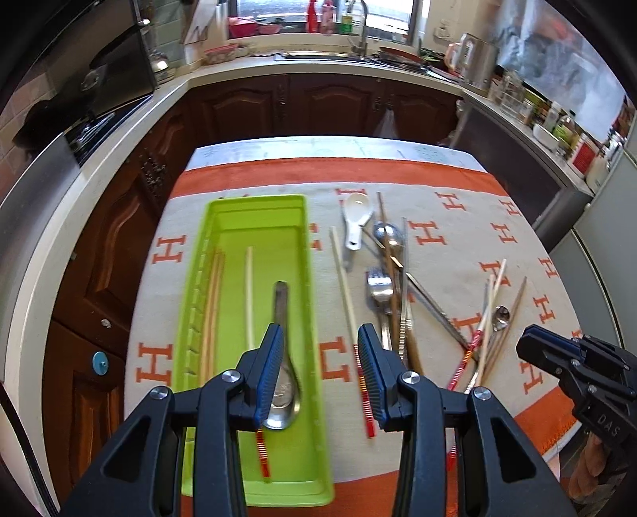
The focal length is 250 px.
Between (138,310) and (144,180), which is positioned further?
(144,180)

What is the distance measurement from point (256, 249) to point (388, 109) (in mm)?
878

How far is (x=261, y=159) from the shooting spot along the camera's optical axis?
402 mm

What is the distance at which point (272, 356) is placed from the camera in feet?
0.315

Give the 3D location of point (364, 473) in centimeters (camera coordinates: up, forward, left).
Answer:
(-18.0, 15.7, -4.2)

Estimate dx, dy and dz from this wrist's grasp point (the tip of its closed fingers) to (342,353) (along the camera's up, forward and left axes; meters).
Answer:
(-0.045, 0.092, -0.024)

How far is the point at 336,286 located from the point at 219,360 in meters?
0.142

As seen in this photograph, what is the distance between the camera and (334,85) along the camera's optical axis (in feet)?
2.291

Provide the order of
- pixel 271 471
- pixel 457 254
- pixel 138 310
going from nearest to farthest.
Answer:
1. pixel 271 471
2. pixel 138 310
3. pixel 457 254

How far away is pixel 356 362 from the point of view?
0.217 m

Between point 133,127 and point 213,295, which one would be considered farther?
point 133,127

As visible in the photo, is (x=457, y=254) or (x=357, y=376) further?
(x=457, y=254)

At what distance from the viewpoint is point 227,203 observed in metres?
0.269

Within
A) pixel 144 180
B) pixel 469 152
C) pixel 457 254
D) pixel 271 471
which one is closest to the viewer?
pixel 271 471

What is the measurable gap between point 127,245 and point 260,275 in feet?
1.085

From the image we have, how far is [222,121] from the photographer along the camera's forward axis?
2.423ft

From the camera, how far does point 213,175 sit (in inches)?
14.41

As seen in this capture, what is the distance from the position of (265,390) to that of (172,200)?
1.194 feet

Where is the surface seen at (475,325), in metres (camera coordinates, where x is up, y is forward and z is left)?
(-0.067, 0.240, -0.187)

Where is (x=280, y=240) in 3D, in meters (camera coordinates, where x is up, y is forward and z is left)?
(0.035, 0.290, 0.043)

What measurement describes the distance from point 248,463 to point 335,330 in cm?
15.5

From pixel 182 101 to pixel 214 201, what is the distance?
0.651 metres

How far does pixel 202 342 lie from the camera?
0.687 ft

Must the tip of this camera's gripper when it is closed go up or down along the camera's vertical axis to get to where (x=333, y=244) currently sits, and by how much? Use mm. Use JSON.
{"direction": "up", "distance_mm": 65}

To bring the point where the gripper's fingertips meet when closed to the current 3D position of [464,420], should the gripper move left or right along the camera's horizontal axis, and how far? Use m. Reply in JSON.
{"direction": "right", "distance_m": 0.051}

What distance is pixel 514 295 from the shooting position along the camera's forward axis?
10.42 inches

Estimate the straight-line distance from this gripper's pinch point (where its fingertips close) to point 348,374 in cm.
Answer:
10.6
